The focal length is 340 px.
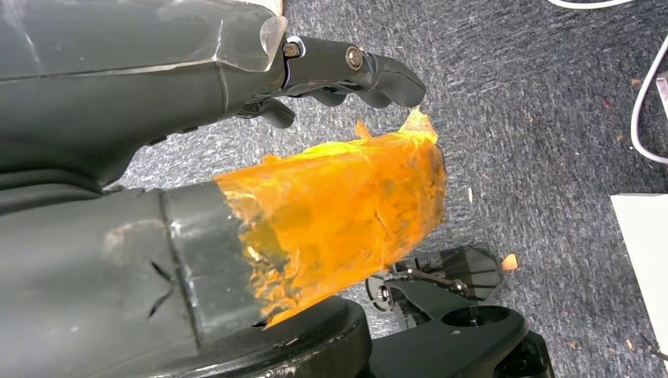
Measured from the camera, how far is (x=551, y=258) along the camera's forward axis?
54.3cm

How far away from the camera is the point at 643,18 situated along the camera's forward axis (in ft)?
1.604

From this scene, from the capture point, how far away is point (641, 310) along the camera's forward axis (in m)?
0.493

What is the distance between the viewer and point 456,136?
2.015ft

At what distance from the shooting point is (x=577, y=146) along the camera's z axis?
0.526 metres

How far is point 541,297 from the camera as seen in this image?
54.9 centimetres

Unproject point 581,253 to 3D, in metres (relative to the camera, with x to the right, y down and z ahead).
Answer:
(0.384, 0.103, 0.524)

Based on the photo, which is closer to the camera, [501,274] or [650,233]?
[650,233]

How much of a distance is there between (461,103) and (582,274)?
338 mm

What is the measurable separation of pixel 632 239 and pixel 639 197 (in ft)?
0.283

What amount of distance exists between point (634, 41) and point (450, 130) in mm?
281

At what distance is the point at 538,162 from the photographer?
1.809ft

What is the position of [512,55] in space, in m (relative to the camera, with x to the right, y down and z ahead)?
(0.299, -0.222, 0.569)

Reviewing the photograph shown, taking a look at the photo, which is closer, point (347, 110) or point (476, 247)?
point (476, 247)

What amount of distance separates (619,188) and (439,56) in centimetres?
36.1

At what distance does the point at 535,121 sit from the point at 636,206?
0.614ft

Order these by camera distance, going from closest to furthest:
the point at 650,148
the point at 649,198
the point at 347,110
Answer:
the point at 649,198
the point at 650,148
the point at 347,110

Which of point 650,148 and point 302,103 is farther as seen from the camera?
point 302,103

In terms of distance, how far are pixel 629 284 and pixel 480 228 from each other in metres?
0.216

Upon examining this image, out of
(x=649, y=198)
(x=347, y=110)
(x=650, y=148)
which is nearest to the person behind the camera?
(x=649, y=198)

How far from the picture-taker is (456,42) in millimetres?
614

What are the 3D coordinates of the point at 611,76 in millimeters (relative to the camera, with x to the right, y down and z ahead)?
(415, -166, 504)

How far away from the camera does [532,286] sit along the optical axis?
1.819ft
